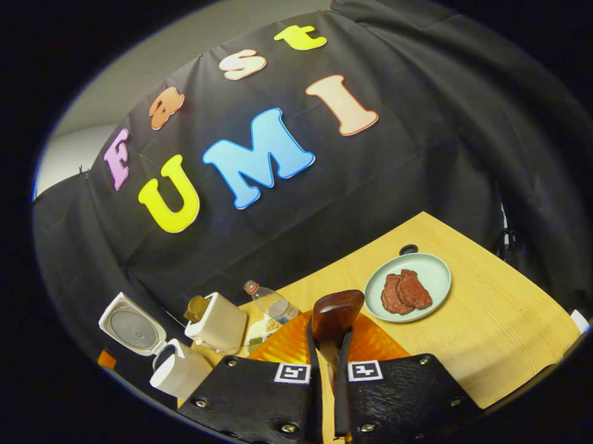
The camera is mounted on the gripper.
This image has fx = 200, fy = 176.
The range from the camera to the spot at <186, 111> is 66 cm.
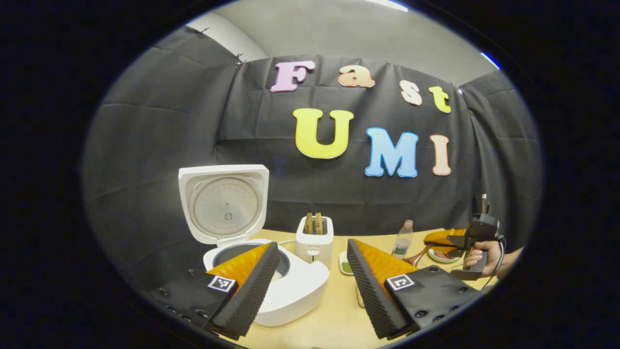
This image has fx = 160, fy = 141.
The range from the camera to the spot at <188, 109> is 58 cm.
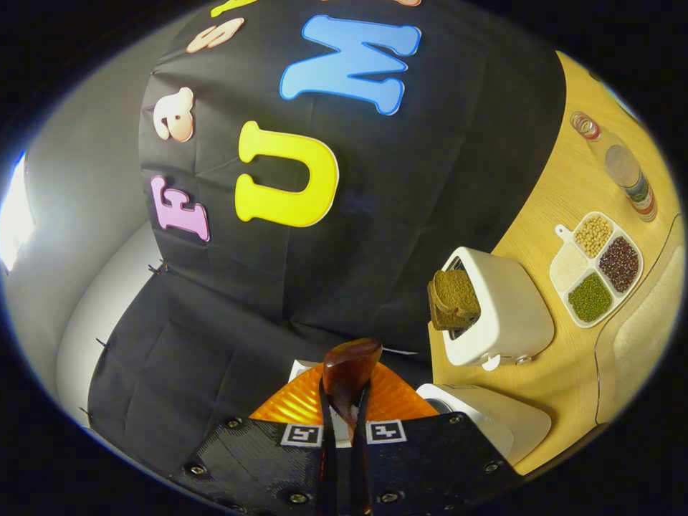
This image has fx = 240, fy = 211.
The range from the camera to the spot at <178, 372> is 73 cm.
